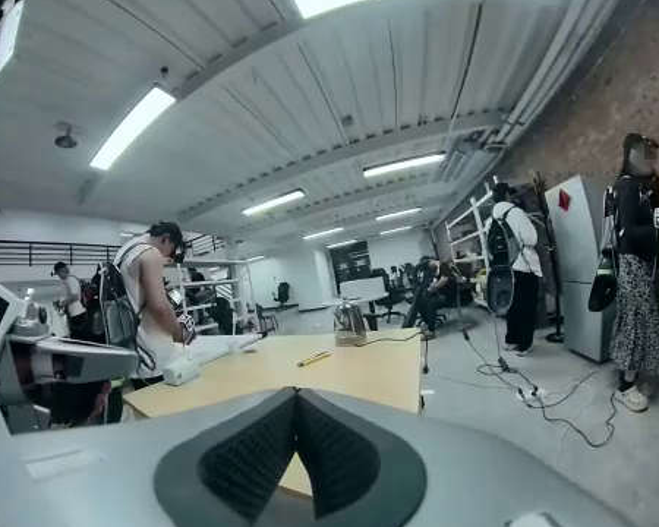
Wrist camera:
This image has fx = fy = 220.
Let me know the depth of the table at (328,371). In m, please.
That's 0.74 m.
Camera distance of point (236,211)? In m, please.
About 4.30 m from the camera.
please estimate depth for point (226,232)
In m, please.
Point (226,232) sits about 4.77 m away.
Determine the additional camera distance of point (270,284) over point (410,147). In m, please.
It's 2.21 m farther away.
Measure how much further back point (438,400) is relative to point (144,404). In m, please.
Close to 1.03 m.
